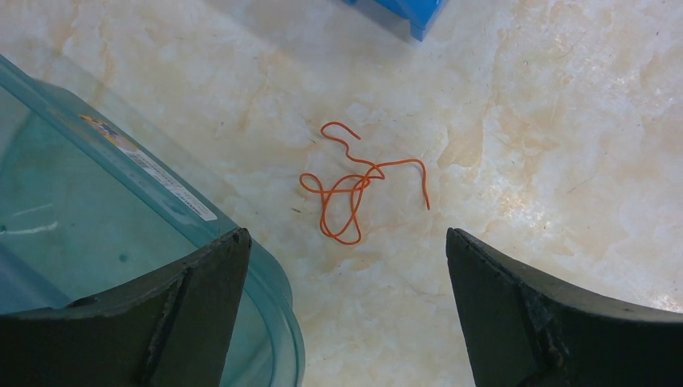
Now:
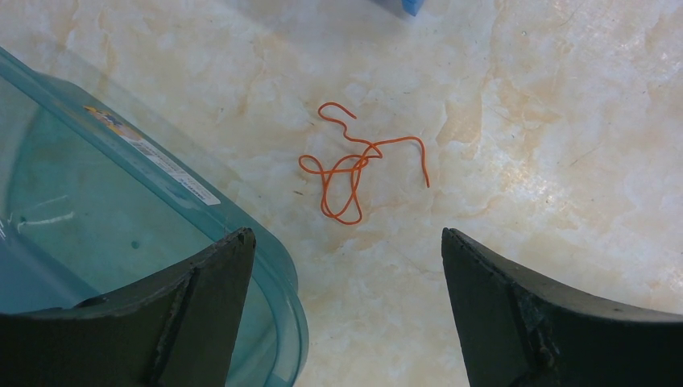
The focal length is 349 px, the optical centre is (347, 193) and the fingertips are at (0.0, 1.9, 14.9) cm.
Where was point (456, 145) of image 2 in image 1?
[456, 169]
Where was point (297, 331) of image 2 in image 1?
[294, 349]
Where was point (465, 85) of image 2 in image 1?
[467, 110]
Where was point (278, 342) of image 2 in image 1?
[273, 360]
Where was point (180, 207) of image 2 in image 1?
[175, 222]
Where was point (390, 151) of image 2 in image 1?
[391, 172]
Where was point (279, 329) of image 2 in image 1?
[274, 346]
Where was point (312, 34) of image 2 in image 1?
[317, 53]
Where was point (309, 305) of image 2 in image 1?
[303, 324]
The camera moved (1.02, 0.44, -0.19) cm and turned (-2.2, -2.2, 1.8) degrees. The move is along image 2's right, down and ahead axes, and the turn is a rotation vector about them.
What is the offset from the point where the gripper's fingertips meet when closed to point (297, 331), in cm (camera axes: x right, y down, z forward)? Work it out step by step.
Same point in image 1: (294, 349)
Lens distortion: small
Corrected for the turn = (294, 349) rotated by (2.2, 2.2, -1.8) degrees = (313, 334)
Parallax in x = 313 - 297 = 16 px
Pixels from centre = 313 - 347 = -34 px
Depth = (focal length * move right - pixels from centre * move ahead) / parallax = (349 * 1.02 - (-34) * (-0.19)) / 16 = (355.98 - 6.46) / 16 = 349.52 / 16 = 21.8 cm
Right of the camera = (x - centre x) * depth / focal length = (297 - 347) * 21.8 / 349 = -3.1 cm
Down from the camera = (y - centre y) * depth / focal length = (331 - 193) * 21.8 / 349 = 8.6 cm
From the fingertips = (right, down, depth) - fingertips = (-3.1, 8.6, 21.8) - (0.0, 1.9, 14.9) = (-3.1, 6.7, 6.9) cm
If I closed now, would that point be between the fingertips? no
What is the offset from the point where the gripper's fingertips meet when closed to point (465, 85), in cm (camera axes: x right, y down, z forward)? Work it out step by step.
Same point in image 1: (467, 110)
Lens distortion: small
Corrected for the turn = (467, 110) rotated by (2.2, 2.2, -1.8) degrees = (481, 90)
Parallax in x = 481 - 465 = 16 px
Pixels from centre = 481 - 347 = 134 px
Depth = (focal length * move right - pixels from centre * move ahead) / parallax = (349 * 1.02 - 134 * (-0.19)) / 16 = (355.98 - (-25.46)) / 16 = 381.44 / 16 = 23.8 cm
Right of the camera ≈ 8.2 cm
Down from the camera ≈ -7.5 cm
From the fingertips = (right, down, depth) - fingertips = (8.2, -7.5, 23.8) - (0.0, 1.9, 14.9) = (8.2, -9.4, 8.9) cm
If I closed now, would that point be between the fingertips? no
